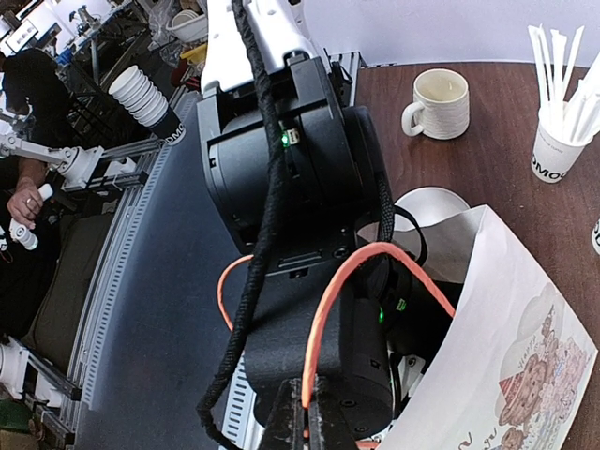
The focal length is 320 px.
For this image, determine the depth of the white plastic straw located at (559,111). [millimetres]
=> 323 millimeters from the camera.
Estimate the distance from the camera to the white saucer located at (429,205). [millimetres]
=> Roughly 414 millimeters from the viewpoint.
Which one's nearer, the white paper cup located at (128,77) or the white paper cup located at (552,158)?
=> The nearer one is the white paper cup located at (552,158).
